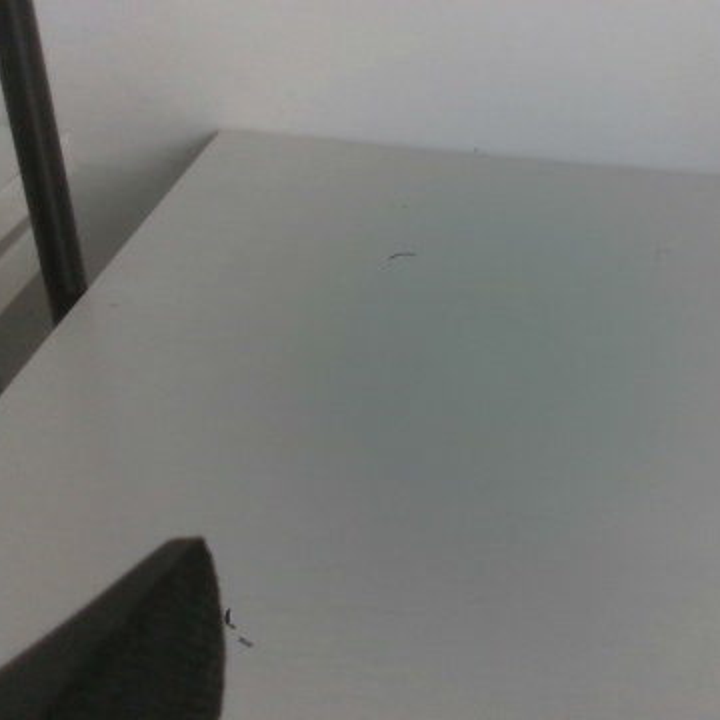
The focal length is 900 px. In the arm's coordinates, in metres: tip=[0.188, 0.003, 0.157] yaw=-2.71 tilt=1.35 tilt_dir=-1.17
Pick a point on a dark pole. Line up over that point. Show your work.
Dark pole: at (35, 149)
Going straight down, the gripper lands: below the image
Gap right in the image: about -0.185 m
Gap up in the image: about 0.298 m
Image right, in the arm's axes = (cos(yaw), sin(yaw)) = (cos(-2.71), sin(-2.71)) = (-0.908, -0.418)
Image up, in the arm's axes = (-sin(yaw), cos(yaw)) = (0.418, -0.908)
Move = gap right * image right + gap up * image up = -0.185 * (-0.908, -0.418) + 0.298 * (0.418, -0.908) = (0.293, -0.193) m
New position = tip + move = (0.188, 0.003) + (0.293, -0.193) = (0.481, -0.190) m
Distance to move = sqrt(0.293^2 + (-0.193)^2) = 0.351 m
Lined up to begin with (within 0.02 m)? 0.351 >= 0.02, so no
